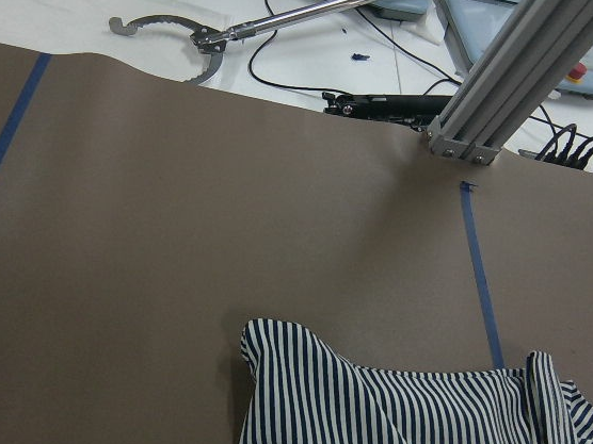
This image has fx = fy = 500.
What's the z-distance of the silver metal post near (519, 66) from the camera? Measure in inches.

Approx. 16.1 in

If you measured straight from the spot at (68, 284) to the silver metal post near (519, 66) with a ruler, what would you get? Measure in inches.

Approx. 15.1 in

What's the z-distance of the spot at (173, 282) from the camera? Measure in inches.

Approx. 13.8 in

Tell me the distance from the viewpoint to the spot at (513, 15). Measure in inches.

Approx. 15.5 in

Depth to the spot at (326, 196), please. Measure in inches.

Approx. 17.0 in

